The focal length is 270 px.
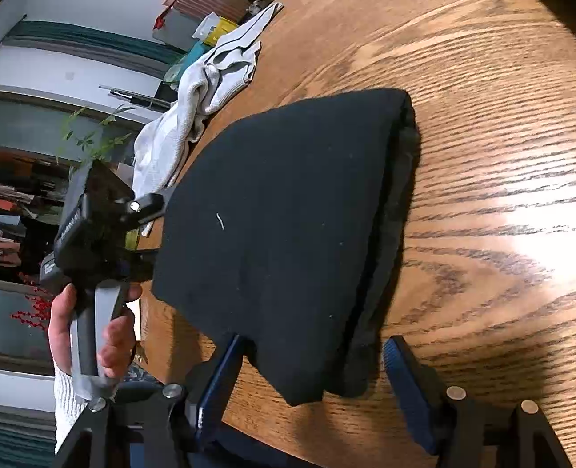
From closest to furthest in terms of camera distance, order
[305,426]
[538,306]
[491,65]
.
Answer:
[538,306] < [491,65] < [305,426]

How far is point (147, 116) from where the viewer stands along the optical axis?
2.154m

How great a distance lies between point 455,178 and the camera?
0.120 meters

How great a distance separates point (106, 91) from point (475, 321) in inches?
114.63

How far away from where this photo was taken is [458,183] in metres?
0.119

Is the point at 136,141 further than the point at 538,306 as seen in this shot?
Yes

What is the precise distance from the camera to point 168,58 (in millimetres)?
2184

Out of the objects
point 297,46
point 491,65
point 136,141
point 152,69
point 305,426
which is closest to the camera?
point 491,65

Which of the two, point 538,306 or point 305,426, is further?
point 305,426

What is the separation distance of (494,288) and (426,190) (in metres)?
0.062

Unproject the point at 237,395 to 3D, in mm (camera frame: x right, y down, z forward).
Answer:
(-49, 143, 213)

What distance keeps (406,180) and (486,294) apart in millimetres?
70

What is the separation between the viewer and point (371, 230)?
0.414ft

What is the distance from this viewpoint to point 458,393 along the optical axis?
0.205 ft

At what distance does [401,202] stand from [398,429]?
0.125 metres

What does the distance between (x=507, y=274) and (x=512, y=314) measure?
1.8 centimetres

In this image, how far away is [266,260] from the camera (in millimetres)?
145

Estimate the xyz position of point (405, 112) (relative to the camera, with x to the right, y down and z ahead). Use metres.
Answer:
(0.064, -0.070, 0.134)

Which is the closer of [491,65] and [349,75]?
[491,65]

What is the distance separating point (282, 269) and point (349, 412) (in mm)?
94

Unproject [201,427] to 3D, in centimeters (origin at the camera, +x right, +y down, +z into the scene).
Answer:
(-2.6, 5.4, 6.1)

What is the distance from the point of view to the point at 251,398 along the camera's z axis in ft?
0.651

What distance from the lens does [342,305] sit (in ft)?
0.396
